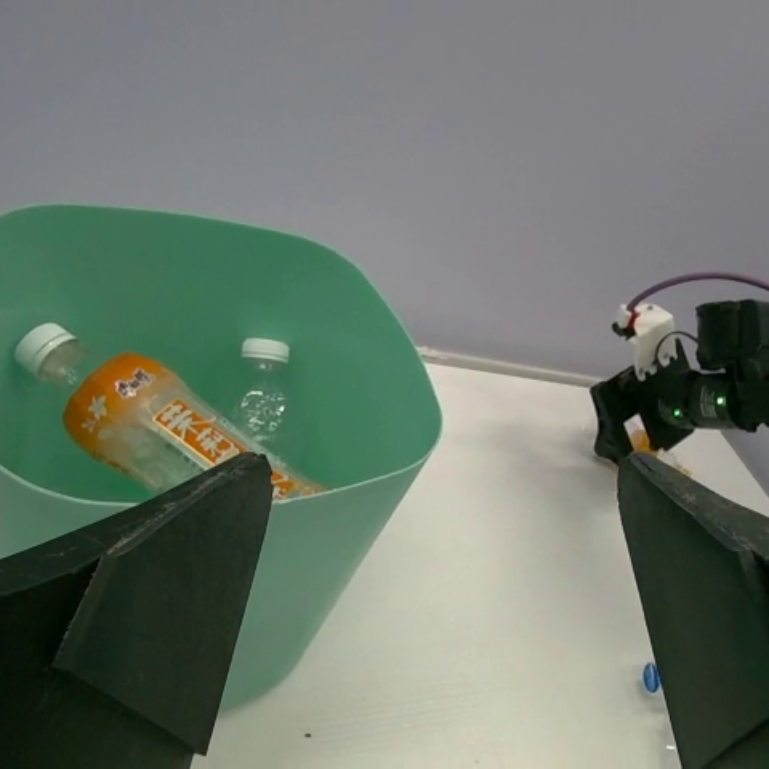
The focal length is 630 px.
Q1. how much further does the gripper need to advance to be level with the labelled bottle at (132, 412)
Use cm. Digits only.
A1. 11.9

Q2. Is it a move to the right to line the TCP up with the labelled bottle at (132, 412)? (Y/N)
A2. N

